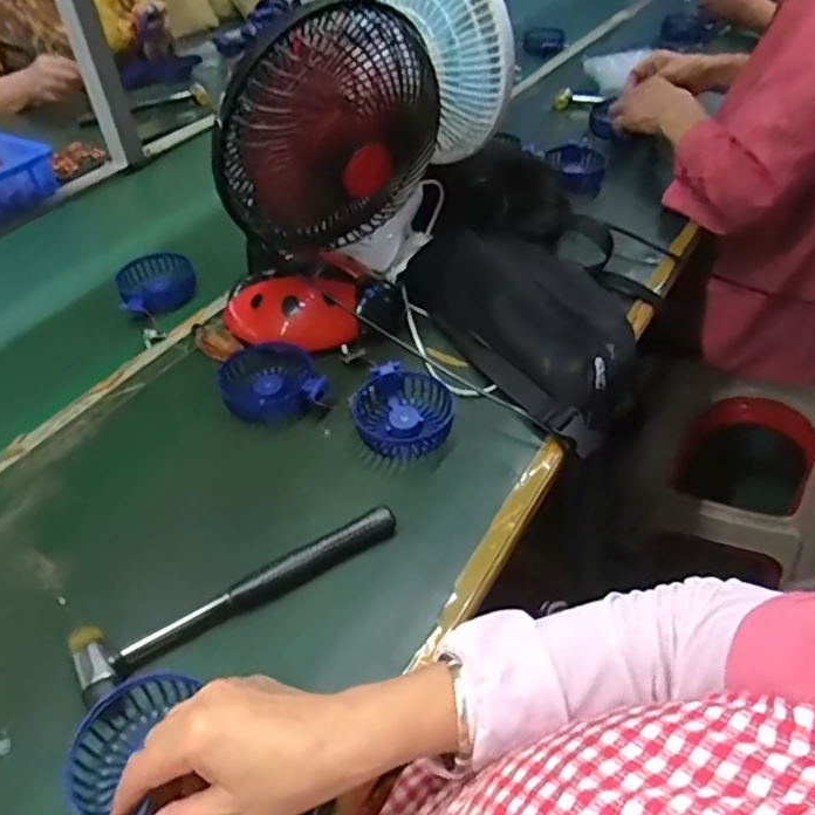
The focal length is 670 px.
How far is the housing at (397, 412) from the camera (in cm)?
60.9
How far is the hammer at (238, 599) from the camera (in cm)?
49.4
